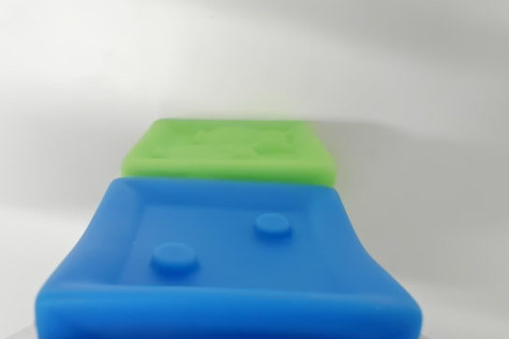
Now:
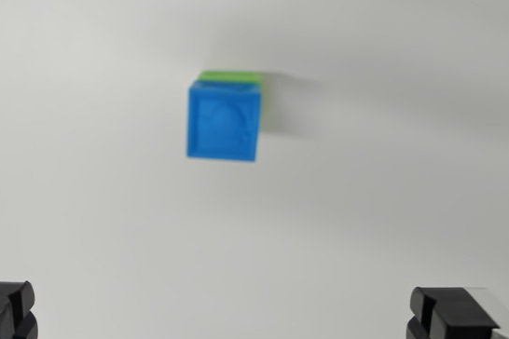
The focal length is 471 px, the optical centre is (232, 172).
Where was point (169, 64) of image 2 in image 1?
[71, 101]
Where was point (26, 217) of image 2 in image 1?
out of view
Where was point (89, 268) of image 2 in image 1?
out of view
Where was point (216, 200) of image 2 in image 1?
out of view
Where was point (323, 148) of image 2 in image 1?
[469, 303]
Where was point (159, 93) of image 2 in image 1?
[51, 174]
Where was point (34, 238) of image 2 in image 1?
out of view
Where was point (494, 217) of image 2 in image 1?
out of view
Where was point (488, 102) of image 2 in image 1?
out of view
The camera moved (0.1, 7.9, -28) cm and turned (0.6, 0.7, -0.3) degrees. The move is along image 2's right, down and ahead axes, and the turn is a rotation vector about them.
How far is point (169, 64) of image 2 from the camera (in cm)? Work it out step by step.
Match in image 1: (71, 101)
Lens distortion: small
Without the rotation = (71, 101) rotated by (-0.6, -0.7, 0.3) degrees = (65, 105)
Parallax in x = 65 − 169 = -104 px
Pixels from centre = 65 − 232 = -167 px
Depth = (focal length × move right − pixels from centre × move ahead) ÷ parallax = (471 × 0.1 − (-167) × (-28)) ÷ (-104) = (47.1 − 4676) ÷ (-104) = -4628.9 ÷ (-104) = 44.5 cm
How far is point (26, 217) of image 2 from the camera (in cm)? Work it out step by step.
Match in image 1: out of view, so can't triangulate
Depth ≈ 49.2 cm
